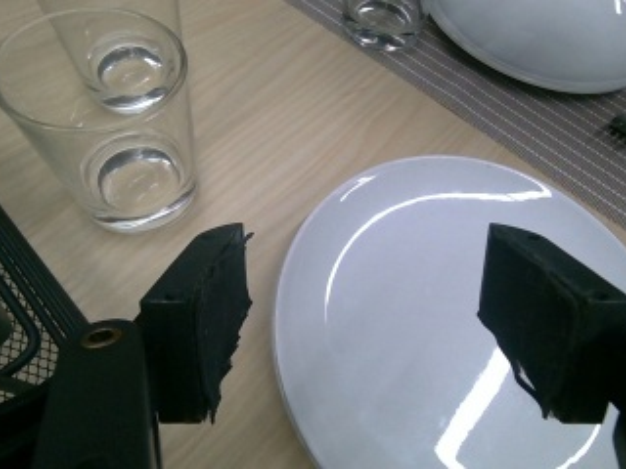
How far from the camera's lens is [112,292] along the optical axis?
216 millimetres

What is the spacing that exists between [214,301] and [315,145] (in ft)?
0.682

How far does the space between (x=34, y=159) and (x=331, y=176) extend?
6.81 inches

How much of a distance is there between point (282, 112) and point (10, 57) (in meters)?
0.152

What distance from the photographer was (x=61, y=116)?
0.691 ft

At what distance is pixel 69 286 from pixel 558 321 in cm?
21.7

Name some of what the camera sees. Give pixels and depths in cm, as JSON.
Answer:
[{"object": "glossy white plate", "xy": [425, 294], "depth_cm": 22.5}]

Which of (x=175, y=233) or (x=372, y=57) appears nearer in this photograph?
(x=175, y=233)

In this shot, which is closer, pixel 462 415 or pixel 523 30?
pixel 462 415

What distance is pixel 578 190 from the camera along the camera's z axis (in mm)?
279

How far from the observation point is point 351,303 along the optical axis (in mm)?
215

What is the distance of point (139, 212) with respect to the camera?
8.46 inches

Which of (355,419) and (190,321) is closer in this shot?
(190,321)

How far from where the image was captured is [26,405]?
0.204 feet

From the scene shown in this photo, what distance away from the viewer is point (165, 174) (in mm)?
201

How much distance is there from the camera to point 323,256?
21.8 centimetres

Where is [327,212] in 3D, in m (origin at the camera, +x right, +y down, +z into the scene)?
(0.008, -0.012, 0.224)

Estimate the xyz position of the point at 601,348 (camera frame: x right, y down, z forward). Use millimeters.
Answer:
(49, 19, 69)
